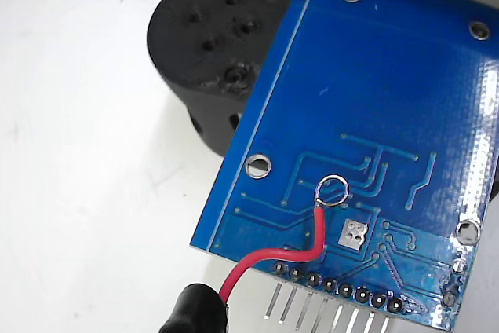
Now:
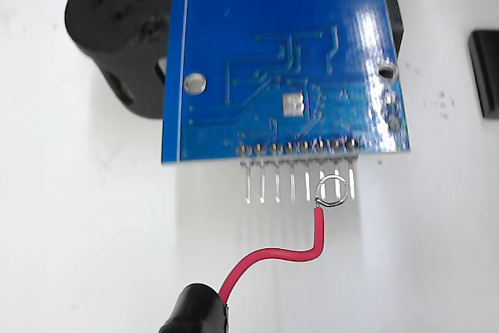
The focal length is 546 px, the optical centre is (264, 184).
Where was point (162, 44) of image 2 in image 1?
[241, 100]
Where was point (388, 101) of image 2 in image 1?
[454, 269]
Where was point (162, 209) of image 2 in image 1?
[196, 256]
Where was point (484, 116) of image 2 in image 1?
out of view
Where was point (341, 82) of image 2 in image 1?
[414, 227]
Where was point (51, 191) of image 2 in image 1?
[93, 189]
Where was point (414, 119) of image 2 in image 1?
[486, 257]
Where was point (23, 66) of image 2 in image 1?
[108, 42]
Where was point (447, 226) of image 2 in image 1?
out of view
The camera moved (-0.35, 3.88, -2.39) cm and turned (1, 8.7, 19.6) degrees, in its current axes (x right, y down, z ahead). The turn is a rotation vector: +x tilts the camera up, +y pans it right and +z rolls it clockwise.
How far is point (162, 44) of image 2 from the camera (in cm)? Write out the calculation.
Same point in image 1: (241, 100)
Lens distortion: too large to triangulate
Depth by eye ~ 20.6 cm
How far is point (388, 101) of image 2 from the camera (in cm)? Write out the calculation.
Same point in image 1: (454, 269)
Lens distortion: too large to triangulate
Depth by eye ~ 17.9 cm
